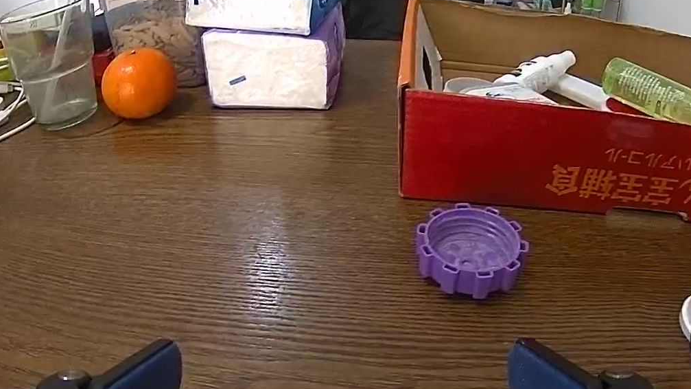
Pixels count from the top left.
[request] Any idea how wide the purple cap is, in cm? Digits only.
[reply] 5.2
